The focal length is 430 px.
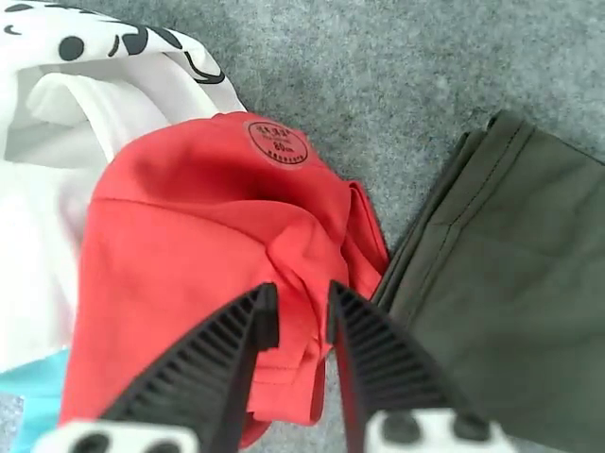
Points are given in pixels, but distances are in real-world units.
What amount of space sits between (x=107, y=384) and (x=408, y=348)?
9.0 centimetres

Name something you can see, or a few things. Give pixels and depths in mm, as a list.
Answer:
- teal shirt (44, 412): 172 mm
- crumpled red shirt (190, 245): 136 mm

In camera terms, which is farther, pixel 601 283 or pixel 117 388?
pixel 601 283

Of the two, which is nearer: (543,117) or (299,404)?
(299,404)

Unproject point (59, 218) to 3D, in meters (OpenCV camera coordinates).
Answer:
(-0.070, -0.002, 0.124)

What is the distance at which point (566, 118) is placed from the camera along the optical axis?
0.242 meters

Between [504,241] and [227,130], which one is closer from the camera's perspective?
[227,130]

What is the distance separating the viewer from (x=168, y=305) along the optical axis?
13.6 cm

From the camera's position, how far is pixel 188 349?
0.097 metres

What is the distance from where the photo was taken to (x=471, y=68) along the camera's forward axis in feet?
0.787

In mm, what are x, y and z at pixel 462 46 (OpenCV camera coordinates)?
(90, -101, 239)

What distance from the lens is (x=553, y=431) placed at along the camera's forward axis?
0.263 m

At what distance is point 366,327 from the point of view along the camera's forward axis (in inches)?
4.17

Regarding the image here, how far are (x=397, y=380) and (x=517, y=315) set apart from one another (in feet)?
0.661

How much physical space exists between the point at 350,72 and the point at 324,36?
0.080 feet

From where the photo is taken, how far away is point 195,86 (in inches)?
7.90

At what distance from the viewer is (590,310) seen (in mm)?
254

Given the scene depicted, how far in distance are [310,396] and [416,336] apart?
0.092 meters
